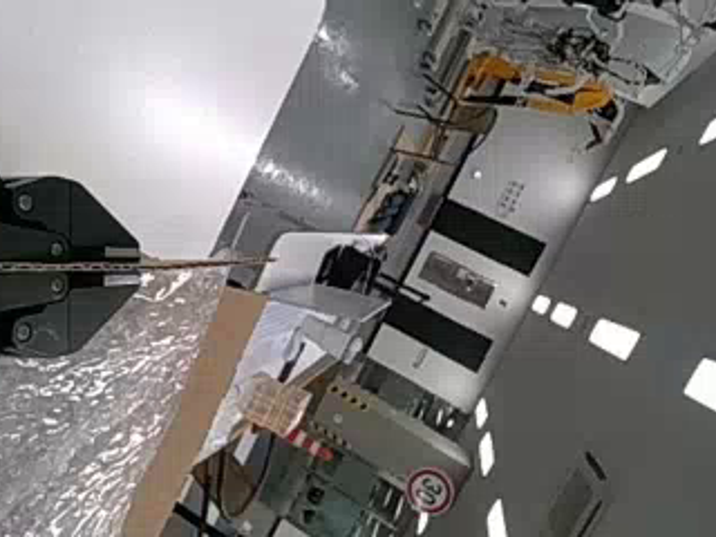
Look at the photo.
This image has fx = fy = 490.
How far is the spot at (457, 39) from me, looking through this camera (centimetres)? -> 458.6
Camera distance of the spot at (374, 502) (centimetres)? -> 971.9
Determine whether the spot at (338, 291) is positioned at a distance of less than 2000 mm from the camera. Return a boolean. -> true
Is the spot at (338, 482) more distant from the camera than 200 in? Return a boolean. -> true
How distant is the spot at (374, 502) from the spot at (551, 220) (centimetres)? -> 663.8
